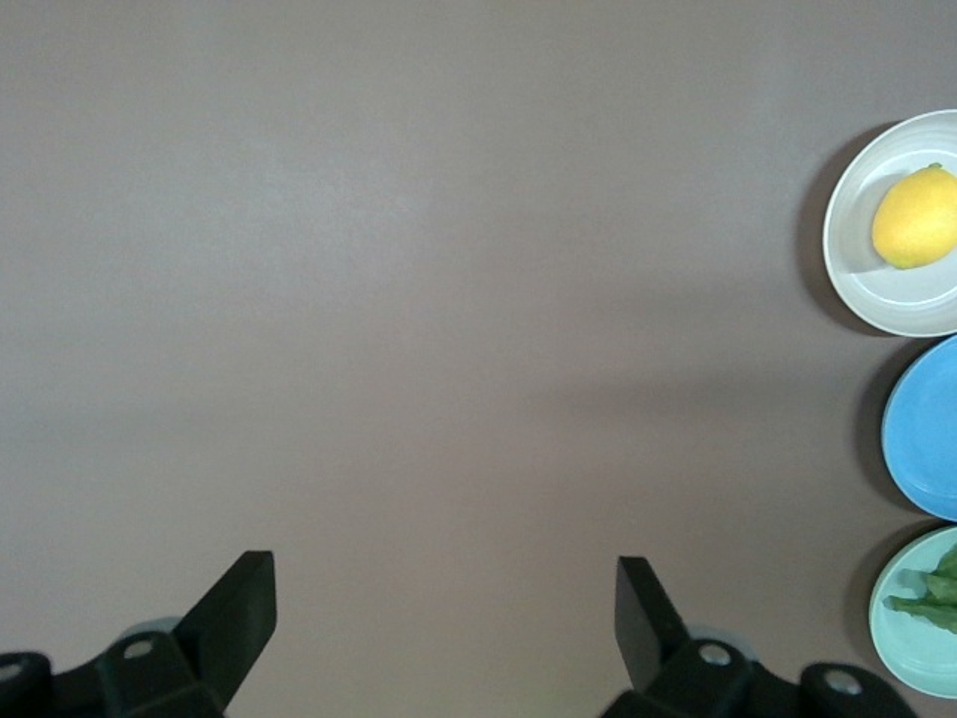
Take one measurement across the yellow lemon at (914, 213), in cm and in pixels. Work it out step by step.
Physical span: about 7.9 cm
Edge pixels: (914, 172), (914, 267)
Span in pixels = 267 - 172 = 95 px
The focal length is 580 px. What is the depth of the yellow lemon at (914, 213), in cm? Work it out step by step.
Distance from the camera = focal length * physical span / span in pixels = 580 * 7.9 / 95 = 48.2 cm
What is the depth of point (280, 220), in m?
0.549
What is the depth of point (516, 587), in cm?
61.1
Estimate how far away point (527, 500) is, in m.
0.594
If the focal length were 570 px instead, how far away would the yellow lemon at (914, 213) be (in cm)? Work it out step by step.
Distance from the camera = focal length * physical span / span in pixels = 570 * 7.9 / 95 = 47.4 cm
